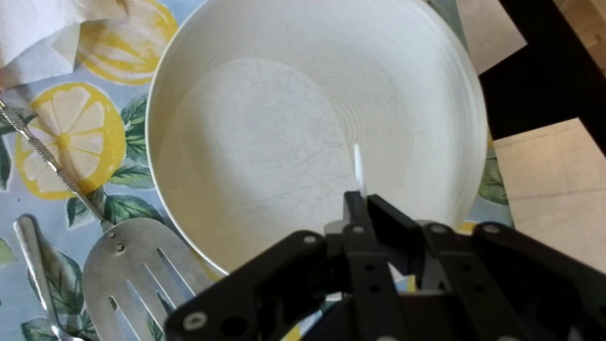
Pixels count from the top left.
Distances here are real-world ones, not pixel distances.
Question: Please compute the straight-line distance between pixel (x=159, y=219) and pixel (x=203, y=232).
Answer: 1.8 in

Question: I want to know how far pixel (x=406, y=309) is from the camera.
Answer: 3.6 in

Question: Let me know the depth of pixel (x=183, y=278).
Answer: 8.7 in

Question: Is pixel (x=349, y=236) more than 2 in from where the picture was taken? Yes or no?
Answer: yes

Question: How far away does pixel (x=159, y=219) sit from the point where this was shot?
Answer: 9.6 in

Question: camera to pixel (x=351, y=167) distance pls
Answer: 9.7 in

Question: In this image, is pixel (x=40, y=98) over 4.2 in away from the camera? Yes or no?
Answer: yes

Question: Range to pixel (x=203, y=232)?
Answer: 8.7 in

